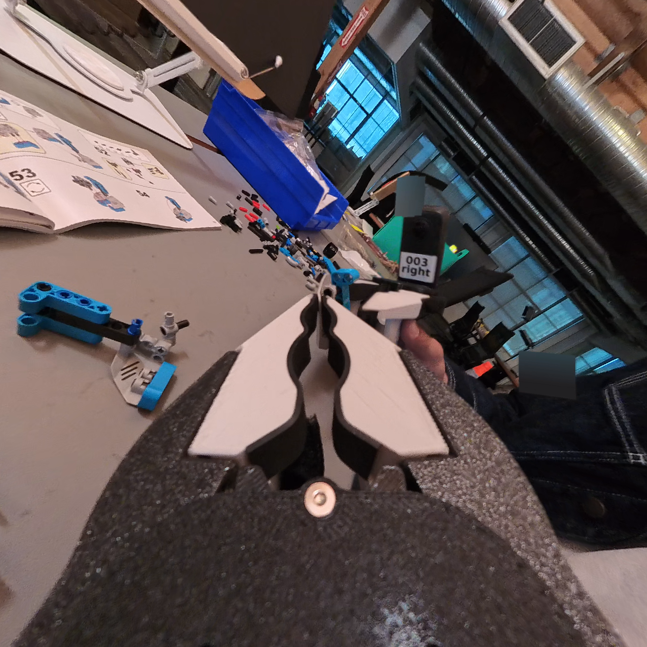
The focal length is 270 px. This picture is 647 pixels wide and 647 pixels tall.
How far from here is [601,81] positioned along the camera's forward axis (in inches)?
103.92

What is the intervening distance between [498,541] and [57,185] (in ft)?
0.940

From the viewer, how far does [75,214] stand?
0.604ft

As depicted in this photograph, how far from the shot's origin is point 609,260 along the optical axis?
13.347 feet

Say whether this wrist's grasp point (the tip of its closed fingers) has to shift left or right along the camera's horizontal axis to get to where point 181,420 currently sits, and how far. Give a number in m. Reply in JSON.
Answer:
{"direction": "left", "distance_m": 0.037}

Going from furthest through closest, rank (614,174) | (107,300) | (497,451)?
(614,174), (107,300), (497,451)

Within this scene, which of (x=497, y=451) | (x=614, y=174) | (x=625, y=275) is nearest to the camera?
(x=497, y=451)

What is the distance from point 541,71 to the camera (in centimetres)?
250.6

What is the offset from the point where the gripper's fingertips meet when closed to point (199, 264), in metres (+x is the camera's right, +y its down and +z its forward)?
(-0.121, -0.044, 0.112)

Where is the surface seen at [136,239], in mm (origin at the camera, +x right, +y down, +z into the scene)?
(-155, -70, 226)

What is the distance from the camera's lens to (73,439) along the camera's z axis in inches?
4.76

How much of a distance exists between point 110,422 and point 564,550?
0.378 metres

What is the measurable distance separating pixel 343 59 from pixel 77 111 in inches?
185.03

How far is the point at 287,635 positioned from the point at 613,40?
4.837m

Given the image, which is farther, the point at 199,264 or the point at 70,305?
the point at 199,264

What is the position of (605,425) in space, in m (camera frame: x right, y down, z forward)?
(0.292, 0.106, 0.281)

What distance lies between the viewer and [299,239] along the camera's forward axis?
0.520 metres

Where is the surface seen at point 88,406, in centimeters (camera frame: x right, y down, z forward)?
(-11.4, 4.0, 13.2)

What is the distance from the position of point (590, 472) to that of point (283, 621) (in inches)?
14.51

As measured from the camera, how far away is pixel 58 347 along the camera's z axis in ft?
0.453

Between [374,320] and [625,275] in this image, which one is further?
[625,275]

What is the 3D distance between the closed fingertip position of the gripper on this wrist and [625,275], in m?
5.965

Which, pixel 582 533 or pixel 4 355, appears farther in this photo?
pixel 582 533

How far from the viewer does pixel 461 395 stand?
36.3 centimetres

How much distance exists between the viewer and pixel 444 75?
4467 millimetres

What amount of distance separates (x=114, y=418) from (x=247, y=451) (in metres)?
0.115

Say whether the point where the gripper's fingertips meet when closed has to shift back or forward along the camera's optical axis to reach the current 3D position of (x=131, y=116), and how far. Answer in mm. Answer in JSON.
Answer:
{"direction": "forward", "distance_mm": 200}
